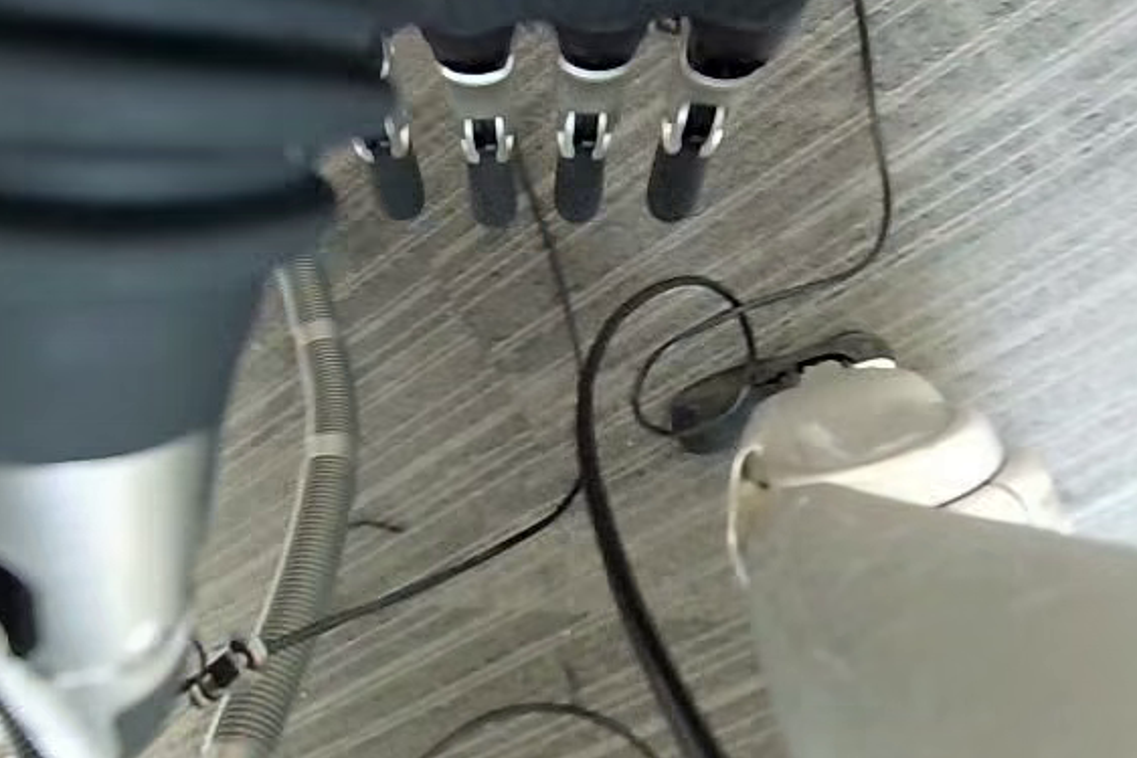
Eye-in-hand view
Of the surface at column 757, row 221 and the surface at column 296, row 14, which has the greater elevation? The surface at column 296, row 14
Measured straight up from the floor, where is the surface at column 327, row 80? 528mm
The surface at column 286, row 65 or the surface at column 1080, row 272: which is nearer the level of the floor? The surface at column 1080, row 272
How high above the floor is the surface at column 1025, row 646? 425mm
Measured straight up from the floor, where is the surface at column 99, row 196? 538mm
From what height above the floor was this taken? 585mm
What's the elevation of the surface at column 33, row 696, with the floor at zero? 514mm
